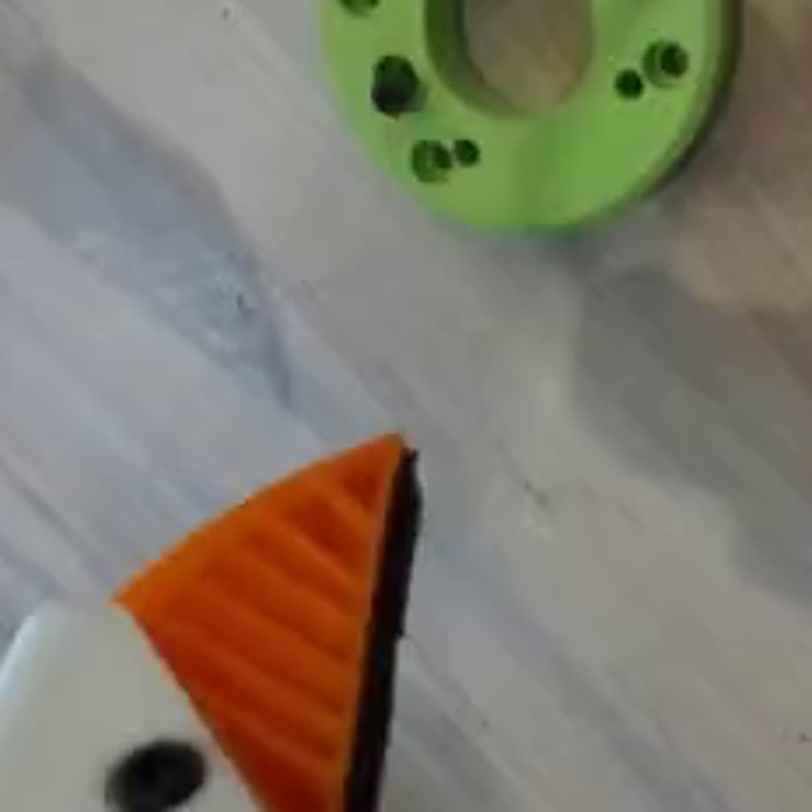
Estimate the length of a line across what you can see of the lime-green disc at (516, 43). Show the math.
Physical span ≈ 8.7 cm
Edge pixels: (327, 43), (733, 43)
Apparent span = 733 - 327 = 406 px
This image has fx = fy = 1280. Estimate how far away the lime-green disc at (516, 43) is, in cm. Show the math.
Depth = focal length · physical span / apparent span = 1280 · 8.7 / 406 = 27.4 cm
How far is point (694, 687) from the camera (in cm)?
34.4
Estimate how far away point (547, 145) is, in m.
0.275
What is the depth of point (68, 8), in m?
0.313
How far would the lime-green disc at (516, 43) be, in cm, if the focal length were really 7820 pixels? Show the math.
Depth = focal length · physical span / apparent span = 7820 · 8.7 / 406 = 167.6 cm
